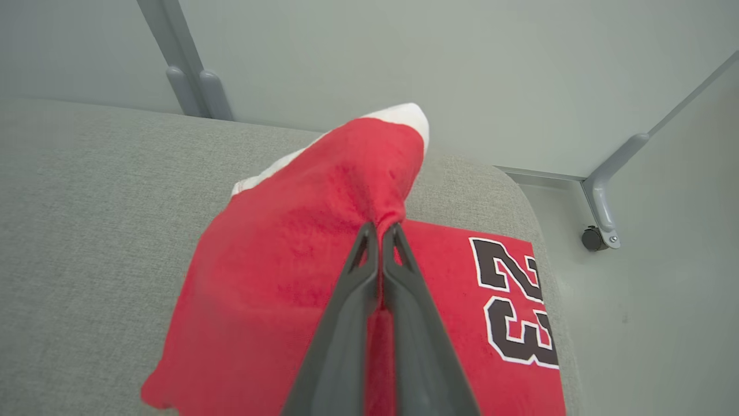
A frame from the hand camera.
### For this image, is the camera closer to the spot at (84, 318) or not, when compared with the spot at (642, 367)?
Yes.

### For this image, determine the depth of the spot at (543, 86). Use millimetres. Reply in plain English.
Its depth is about 545 millimeters.

### The spot at (440, 106) is how far from the camera (millimetres)? Reply in plain English.
603 millimeters.

### Tell me which of the spot at (286, 82) and the spot at (63, 308) sits nearer to the lens. Reply in plain English.
It's the spot at (63, 308).

